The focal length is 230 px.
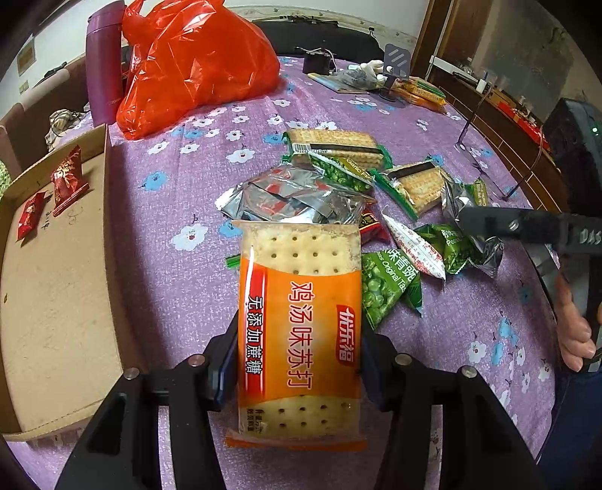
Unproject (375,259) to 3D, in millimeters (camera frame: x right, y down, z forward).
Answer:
(44, 3, 132)

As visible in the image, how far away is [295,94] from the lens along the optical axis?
0.942ft

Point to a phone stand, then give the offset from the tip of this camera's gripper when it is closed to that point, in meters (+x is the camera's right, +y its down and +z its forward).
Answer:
[395,64], offset (0.184, -0.398, 0.175)

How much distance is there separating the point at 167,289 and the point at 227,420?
87 mm

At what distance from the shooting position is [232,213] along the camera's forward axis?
0.158 meters

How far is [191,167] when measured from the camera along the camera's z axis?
0.190 meters

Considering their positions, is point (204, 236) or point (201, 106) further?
point (201, 106)

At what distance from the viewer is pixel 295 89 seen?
11.33 inches

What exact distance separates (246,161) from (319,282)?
153 mm

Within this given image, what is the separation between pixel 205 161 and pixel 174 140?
70 mm

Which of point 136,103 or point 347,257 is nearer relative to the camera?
point 347,257

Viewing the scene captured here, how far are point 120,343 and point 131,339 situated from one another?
27 mm

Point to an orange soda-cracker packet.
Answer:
[301, 302]

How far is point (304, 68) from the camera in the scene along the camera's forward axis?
1.268 feet

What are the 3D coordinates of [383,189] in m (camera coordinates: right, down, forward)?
(0.076, -0.059, 0.195)

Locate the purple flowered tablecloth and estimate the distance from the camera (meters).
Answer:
(169, 181), 0.178 meters

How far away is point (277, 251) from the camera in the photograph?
0.103 meters

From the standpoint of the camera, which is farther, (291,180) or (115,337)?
(291,180)

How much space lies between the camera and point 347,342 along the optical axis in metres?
0.092

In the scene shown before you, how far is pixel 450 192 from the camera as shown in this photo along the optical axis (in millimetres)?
140

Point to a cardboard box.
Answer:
[57,283]

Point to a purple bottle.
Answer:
(104, 60)

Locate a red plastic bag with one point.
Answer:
(196, 64)
